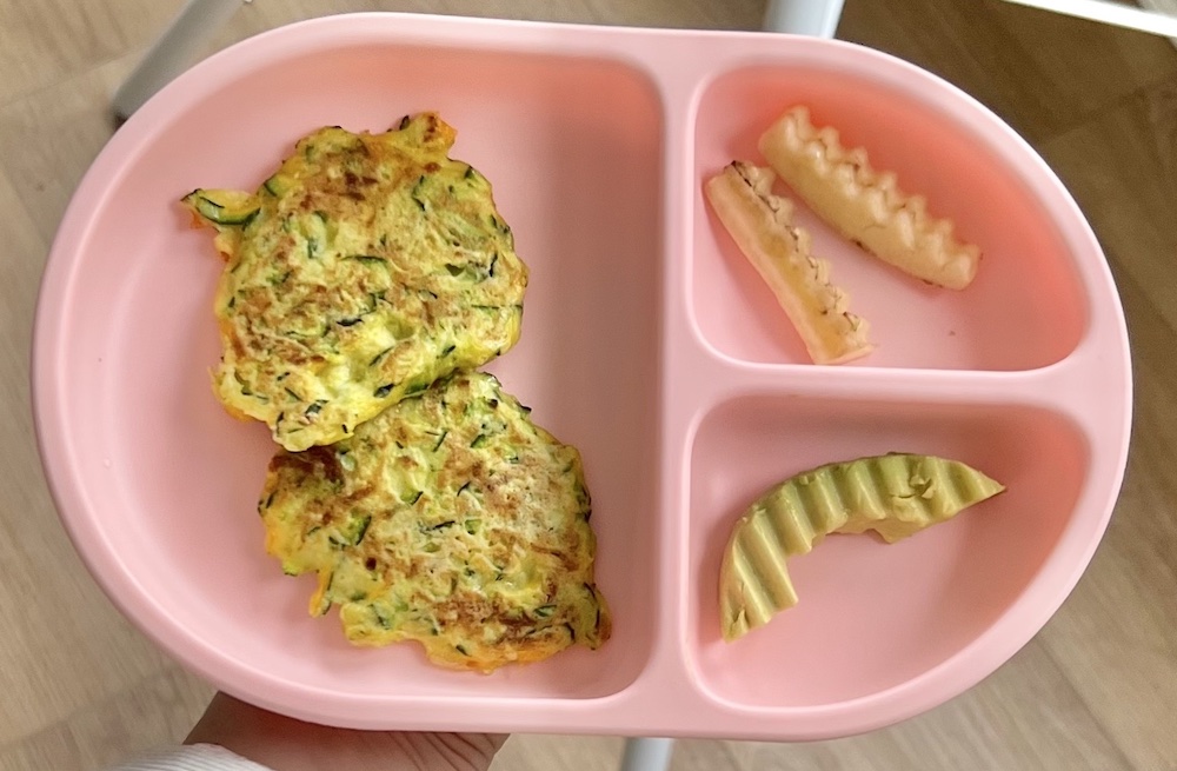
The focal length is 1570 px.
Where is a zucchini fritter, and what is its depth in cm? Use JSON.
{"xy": [445, 529], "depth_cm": 37.4}
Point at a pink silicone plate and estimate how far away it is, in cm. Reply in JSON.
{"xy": [611, 377], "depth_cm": 39.0}
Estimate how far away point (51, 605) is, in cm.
47.5
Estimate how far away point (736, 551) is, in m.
0.372
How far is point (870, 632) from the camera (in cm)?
37.6
